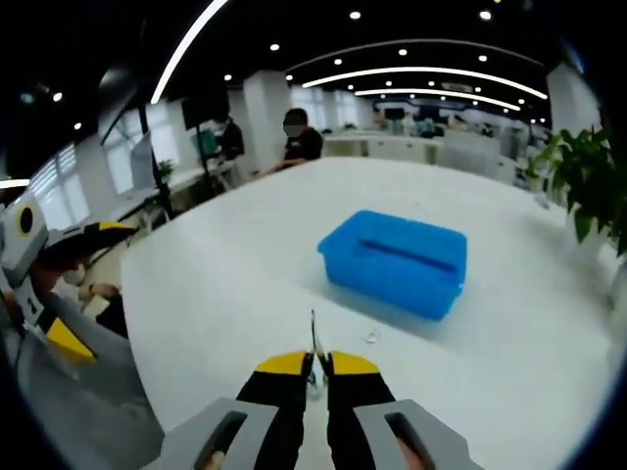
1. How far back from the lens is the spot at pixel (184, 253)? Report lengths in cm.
39.7 cm
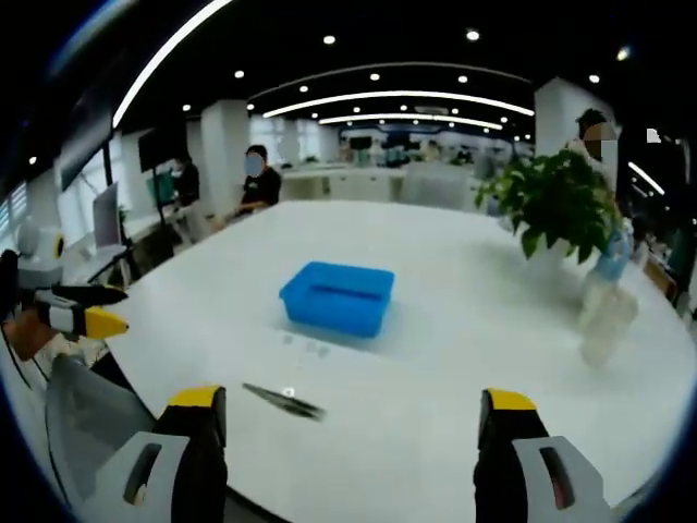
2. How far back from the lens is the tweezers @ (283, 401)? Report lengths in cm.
25.4 cm
